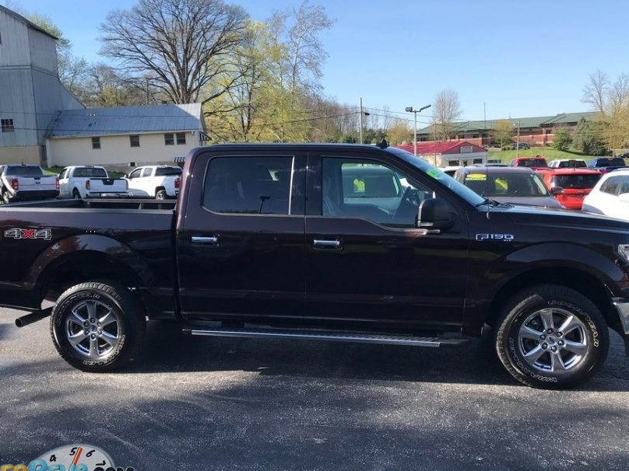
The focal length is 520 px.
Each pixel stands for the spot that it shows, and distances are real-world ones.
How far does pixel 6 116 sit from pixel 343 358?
1822 inches

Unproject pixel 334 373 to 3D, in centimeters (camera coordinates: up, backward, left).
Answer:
(-122, -460, -17)

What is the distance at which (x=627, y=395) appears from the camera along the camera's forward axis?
4.13m

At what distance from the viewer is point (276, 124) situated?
163 feet

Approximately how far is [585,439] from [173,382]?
315 cm

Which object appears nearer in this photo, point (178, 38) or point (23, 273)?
point (23, 273)

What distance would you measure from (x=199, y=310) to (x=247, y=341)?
3.57ft

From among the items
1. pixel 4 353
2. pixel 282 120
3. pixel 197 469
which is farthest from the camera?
pixel 282 120

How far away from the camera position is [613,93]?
239 feet

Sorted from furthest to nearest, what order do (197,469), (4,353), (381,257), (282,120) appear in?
(282,120), (4,353), (381,257), (197,469)

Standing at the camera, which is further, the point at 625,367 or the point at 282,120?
the point at 282,120

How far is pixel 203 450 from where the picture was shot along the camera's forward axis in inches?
131

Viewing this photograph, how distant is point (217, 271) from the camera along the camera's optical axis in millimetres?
4412

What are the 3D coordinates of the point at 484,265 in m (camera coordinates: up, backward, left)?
(-0.24, -4.15, -1.35)

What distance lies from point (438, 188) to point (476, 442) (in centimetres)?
196

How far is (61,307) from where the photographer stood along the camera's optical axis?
4.53 m

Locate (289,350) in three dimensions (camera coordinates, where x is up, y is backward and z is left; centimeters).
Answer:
(-116, -518, 25)

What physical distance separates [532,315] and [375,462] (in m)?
1.82

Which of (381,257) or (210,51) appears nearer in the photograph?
(381,257)

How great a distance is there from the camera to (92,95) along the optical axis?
214 feet

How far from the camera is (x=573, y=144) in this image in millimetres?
80697

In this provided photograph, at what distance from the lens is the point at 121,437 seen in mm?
3480

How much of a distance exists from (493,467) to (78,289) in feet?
11.7
